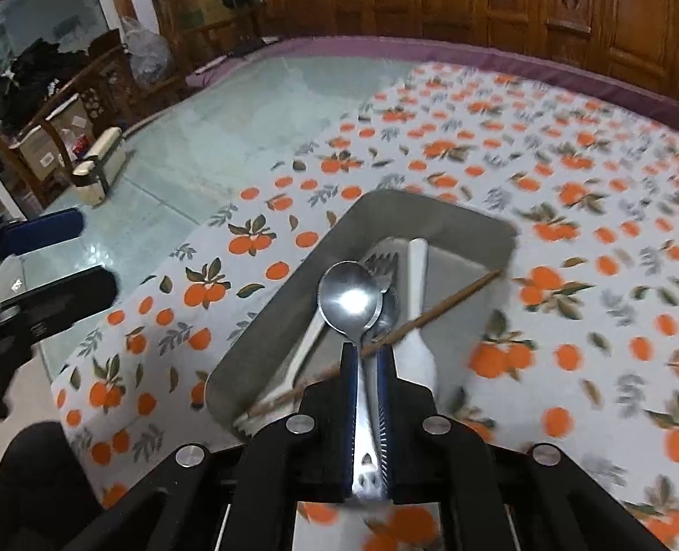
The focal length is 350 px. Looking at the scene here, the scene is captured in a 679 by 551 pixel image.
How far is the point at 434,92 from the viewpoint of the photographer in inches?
19.62

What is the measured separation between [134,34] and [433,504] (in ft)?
6.884

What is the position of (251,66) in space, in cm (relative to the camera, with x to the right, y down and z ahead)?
(-24.6, -55.7, 81.1)

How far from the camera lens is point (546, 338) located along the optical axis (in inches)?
8.60

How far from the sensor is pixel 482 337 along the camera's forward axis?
23.0 cm

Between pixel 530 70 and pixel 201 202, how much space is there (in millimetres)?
970

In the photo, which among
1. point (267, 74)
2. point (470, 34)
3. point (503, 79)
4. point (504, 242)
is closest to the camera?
point (504, 242)

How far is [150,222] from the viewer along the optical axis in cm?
42.0

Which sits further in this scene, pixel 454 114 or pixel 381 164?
pixel 454 114

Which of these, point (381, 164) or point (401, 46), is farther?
point (401, 46)

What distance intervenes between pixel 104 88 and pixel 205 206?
0.990m

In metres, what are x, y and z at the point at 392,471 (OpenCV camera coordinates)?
(0.011, 0.044, 0.070)

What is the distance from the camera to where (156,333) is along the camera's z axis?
0.955 ft

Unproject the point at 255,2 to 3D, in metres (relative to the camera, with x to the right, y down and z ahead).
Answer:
(-0.487, -1.466, 1.452)

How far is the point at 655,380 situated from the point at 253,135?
581 mm

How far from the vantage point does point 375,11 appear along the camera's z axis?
1.177 meters

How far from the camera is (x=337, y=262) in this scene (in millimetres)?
268

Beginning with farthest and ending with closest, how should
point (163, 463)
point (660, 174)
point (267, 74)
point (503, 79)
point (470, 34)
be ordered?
point (470, 34), point (267, 74), point (503, 79), point (660, 174), point (163, 463)

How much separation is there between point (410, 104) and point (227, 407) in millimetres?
473

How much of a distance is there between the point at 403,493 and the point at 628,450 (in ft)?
0.661

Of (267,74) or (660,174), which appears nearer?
(660,174)

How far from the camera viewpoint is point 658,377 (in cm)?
17.1

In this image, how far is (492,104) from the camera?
0.449m
